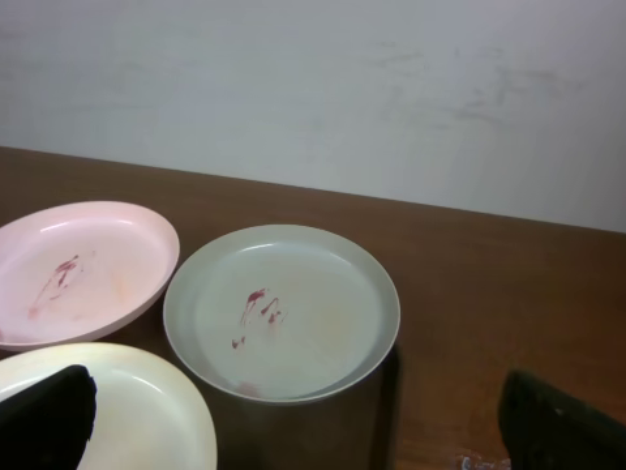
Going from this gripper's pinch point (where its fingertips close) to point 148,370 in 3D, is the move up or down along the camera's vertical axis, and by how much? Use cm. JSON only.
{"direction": "down", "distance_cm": 5.6}

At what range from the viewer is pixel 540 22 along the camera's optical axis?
507 mm

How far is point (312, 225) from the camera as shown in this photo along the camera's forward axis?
1.765 feet

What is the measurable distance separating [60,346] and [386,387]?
0.233 metres

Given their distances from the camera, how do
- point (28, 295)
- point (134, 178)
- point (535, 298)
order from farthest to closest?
point (134, 178) > point (535, 298) > point (28, 295)

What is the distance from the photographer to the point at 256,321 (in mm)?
343

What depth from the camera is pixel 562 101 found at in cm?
54.4

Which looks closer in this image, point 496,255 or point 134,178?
point 496,255

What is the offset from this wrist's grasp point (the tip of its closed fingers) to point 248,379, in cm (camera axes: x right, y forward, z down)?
(-4.2, 20.8, 6.9)

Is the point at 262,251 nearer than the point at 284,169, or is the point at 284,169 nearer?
the point at 262,251

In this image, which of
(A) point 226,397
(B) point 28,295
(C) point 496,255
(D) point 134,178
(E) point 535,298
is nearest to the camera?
(A) point 226,397

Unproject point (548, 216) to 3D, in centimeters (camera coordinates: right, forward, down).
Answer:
(33.7, 61.9, -2.7)

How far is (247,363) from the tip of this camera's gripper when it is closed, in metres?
0.231

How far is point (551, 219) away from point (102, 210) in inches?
23.33

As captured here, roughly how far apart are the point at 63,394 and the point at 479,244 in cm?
52.4

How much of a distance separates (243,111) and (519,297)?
0.422 metres

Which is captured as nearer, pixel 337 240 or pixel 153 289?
pixel 153 289

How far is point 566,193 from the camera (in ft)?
1.970

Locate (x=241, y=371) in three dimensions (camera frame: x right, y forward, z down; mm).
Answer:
(-52, 307, 99)

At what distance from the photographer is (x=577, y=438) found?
72mm

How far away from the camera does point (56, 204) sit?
0.519 metres

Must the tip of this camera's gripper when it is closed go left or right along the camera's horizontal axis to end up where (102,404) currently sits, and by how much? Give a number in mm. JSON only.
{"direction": "left", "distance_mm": 133}

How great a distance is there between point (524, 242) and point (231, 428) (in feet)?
1.477

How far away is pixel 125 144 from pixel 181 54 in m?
0.170

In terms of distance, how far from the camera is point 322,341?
0.336 meters

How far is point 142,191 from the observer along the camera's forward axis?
0.574m

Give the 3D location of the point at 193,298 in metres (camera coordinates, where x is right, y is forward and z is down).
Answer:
(-0.100, 0.350, 0.053)
